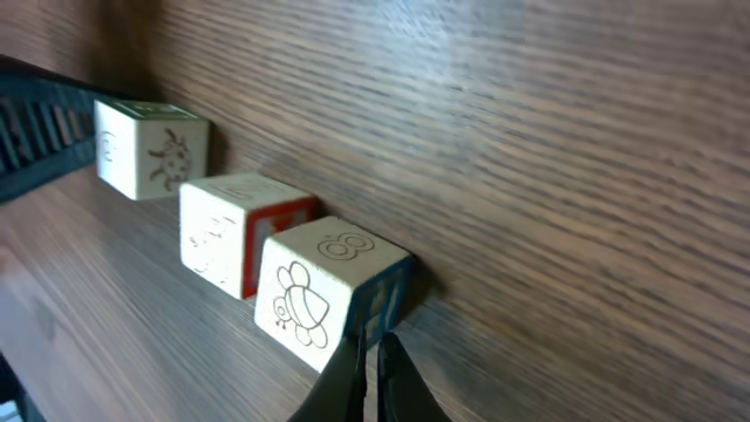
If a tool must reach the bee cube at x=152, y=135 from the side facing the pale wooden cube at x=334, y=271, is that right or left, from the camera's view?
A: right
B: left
A
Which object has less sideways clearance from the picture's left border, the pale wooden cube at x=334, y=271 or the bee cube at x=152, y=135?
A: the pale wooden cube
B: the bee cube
B
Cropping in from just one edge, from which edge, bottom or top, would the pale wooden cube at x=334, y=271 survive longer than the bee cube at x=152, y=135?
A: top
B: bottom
A
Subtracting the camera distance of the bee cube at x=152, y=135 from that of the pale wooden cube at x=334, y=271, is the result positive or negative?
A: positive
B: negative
B
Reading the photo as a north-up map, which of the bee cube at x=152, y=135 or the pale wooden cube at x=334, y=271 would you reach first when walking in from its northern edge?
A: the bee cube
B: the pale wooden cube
A
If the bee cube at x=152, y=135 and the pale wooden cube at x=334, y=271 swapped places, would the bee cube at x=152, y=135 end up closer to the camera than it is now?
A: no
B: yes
B
